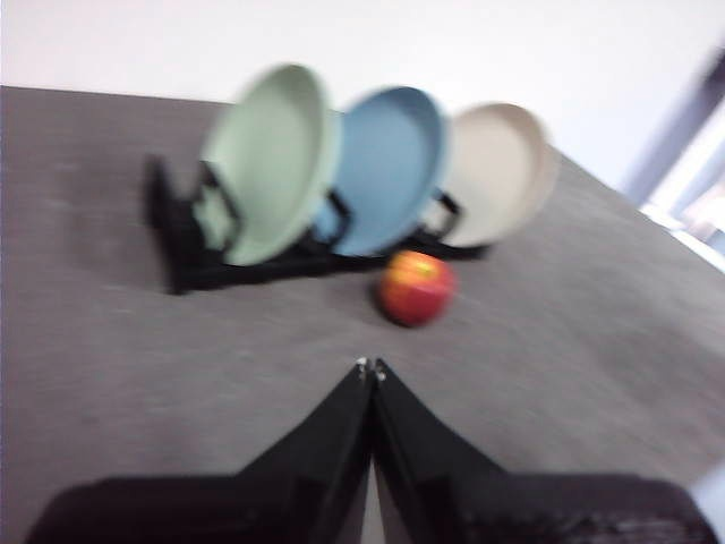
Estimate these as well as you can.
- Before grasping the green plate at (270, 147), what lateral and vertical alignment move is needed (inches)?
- Left 4 inches, up 0 inches.
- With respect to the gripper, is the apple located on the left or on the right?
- Right.
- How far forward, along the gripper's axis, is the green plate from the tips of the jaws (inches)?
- 17 inches.
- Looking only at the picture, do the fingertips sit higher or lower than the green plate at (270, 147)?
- Lower.
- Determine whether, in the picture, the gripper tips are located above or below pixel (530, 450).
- Above.
